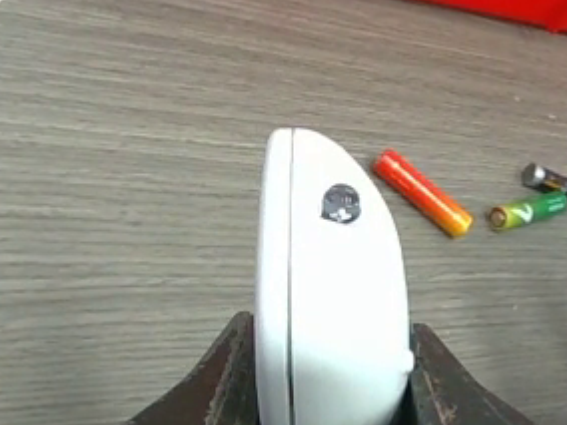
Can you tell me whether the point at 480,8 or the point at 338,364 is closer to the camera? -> point at 338,364
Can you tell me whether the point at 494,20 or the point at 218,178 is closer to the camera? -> point at 218,178
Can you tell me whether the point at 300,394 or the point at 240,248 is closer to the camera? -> point at 300,394
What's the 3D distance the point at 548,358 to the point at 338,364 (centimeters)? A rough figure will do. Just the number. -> 22
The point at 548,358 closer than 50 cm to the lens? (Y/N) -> Y
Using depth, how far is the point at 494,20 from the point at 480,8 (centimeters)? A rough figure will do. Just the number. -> 2
